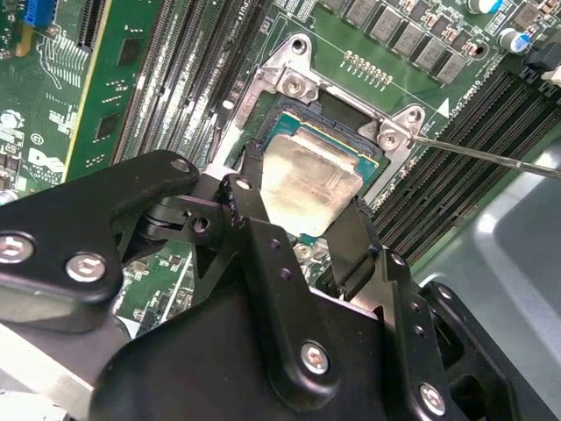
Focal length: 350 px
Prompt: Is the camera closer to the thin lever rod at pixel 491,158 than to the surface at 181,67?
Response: Yes

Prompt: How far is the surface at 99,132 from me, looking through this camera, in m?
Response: Approx. 0.126 m

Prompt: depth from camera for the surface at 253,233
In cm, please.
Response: Approx. 8.6 cm

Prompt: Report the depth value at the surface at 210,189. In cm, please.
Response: Approx. 11.3 cm

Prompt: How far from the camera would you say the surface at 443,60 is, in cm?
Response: Approx. 13.0 cm

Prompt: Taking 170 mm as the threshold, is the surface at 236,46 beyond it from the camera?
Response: No

